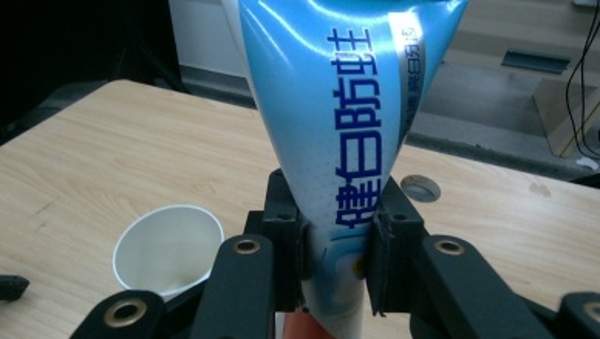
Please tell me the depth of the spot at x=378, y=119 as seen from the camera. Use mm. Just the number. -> 72
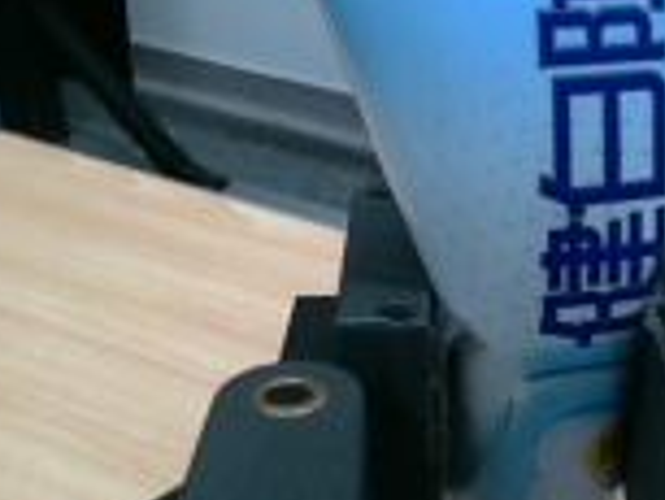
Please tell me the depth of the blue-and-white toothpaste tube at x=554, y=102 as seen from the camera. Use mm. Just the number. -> 72
